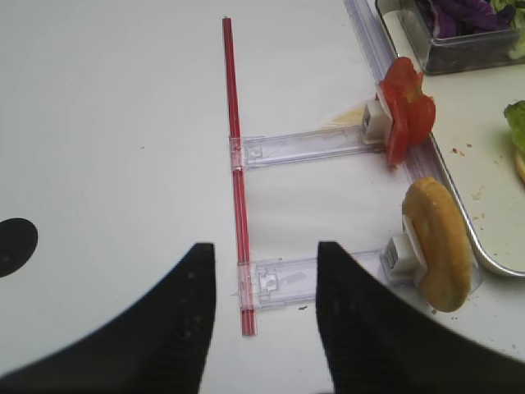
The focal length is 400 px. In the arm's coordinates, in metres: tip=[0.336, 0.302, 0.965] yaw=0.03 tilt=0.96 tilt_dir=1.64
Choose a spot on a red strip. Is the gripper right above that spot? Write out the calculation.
Red strip: at (241, 222)
Where the gripper would land: (278, 375)
Error right in the image ~ -0.029 m
Error up in the image ~ 0.126 m
Image right, in the arm's axes = (cos(yaw), sin(yaw)) = (cos(0.03), sin(0.03)) = (1.000, 0.030)
Image up, in the arm's axes = (-sin(yaw), cos(yaw)) = (-0.030, 1.000)
Move = error right * image right + error up * image up = -0.029 * (1.000, 0.030) + 0.126 * (-0.030, 1.000) = (-0.033, 0.125) m
Goal = tip + move = (0.336, 0.302) + (-0.033, 0.125) = (0.303, 0.427) m
Length of the move = sqrt((-0.033)**2 + 0.125**2) = 0.129 m
Lined up (within 0.02 m)? 0.129 >= 0.02, so no
